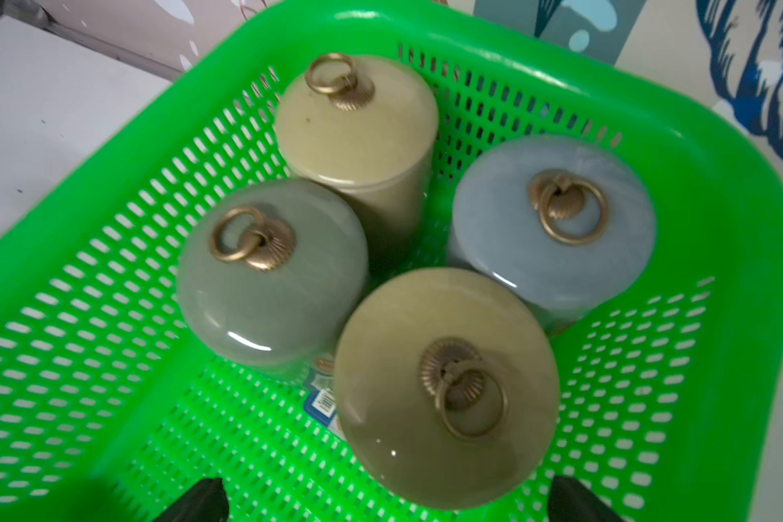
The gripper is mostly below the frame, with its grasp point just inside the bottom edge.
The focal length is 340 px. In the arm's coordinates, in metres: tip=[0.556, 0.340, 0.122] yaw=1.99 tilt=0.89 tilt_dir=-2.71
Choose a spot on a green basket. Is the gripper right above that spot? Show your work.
Green basket: at (70, 406)
Going straight down, the gripper lands at: (387, 492)
Offset right in the image ≈ -0.162 m
Offset up in the image ≈ 0.032 m
Image right, in the arm's axes = (cos(yaw), sin(yaw)) = (cos(1.99), sin(1.99)) = (-0.407, 0.913)
Image up, in the arm's axes = (-sin(yaw), cos(yaw)) = (-0.913, -0.407)
Move = offset right × image right + offset up × image up = -0.162 × (-0.407, 0.913) + 0.032 × (-0.913, -0.407) = (0.037, -0.161) m
Goal = tip + move = (0.556, 0.340) + (0.037, -0.161) = (0.593, 0.179) m
Distance to move = √(0.037² + (-0.161)²) = 0.165 m
Lined up (within 0.02 m)? 0.165 ≥ 0.02, so no
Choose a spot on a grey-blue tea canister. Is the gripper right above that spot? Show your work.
Grey-blue tea canister: at (552, 229)
Going straight down, the gripper lands at: (387, 492)
Offset right in the image ≈ 0.063 m
Offset up in the image ≈ 0.084 m
Image right, in the arm's axes = (cos(yaw), sin(yaw)) = (cos(1.99), sin(1.99)) = (-0.407, 0.913)
Image up, in the arm's axes = (-sin(yaw), cos(yaw)) = (-0.913, -0.407)
Move = offset right × image right + offset up × image up = 0.063 × (-0.407, 0.913) + 0.084 × (-0.913, -0.407) = (-0.102, 0.023) m
Goal = tip + move = (0.556, 0.340) + (-0.102, 0.023) = (0.454, 0.363) m
Distance to move = √((-0.102)² + 0.023²) = 0.105 m
Lined up (within 0.02 m)? 0.105 ≥ 0.02, so no
